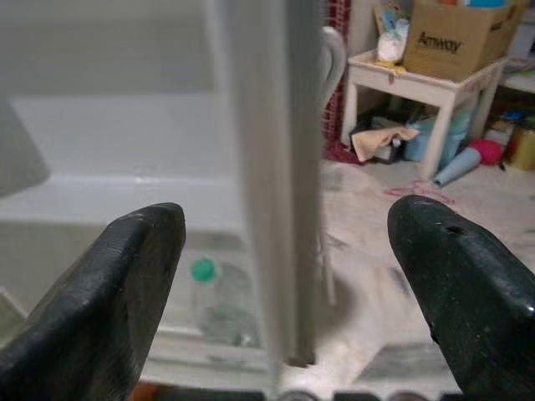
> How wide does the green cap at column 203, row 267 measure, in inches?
1.3
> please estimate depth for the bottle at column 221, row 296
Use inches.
19.8
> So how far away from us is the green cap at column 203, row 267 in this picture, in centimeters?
46.1
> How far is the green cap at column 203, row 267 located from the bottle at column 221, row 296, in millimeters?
69
